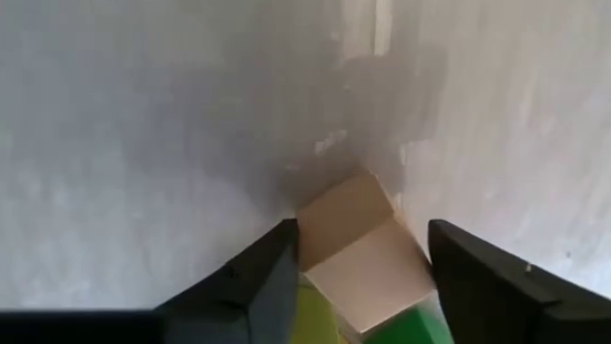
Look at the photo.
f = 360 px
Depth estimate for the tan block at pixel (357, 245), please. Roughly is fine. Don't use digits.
Ninety-six millimetres
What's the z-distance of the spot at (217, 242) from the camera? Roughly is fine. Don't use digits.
One hundred twenty-four millimetres
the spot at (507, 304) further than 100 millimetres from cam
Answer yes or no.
No
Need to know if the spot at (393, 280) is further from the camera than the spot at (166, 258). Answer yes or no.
No
